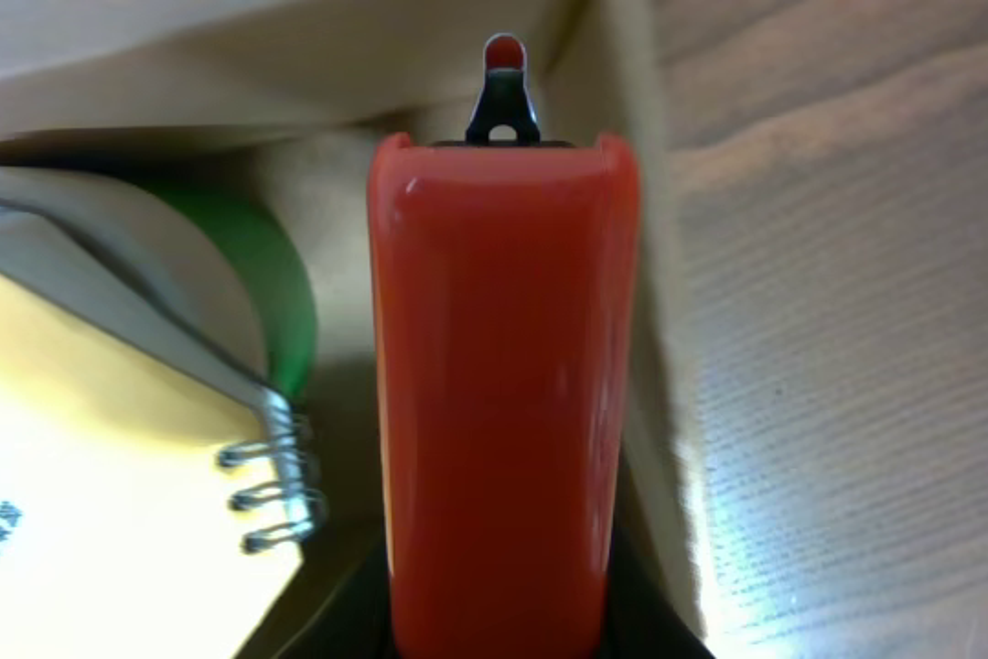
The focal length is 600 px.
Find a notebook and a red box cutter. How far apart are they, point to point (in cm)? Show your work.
Notebook: pixel (83, 551), depth ≈ 10.3 cm
Red box cutter: pixel (502, 216), depth ≈ 5.4 cm
Gap across the image ≈ 8.7 cm
Depth gap = 10.3 − 5.4 = 4.9 cm
Total distance = √(gap across the image² + depth gap²) = √(8.7² + 4.9²) = 10.0 cm
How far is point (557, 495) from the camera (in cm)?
6.2
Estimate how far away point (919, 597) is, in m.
0.217
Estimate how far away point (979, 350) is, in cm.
19.3
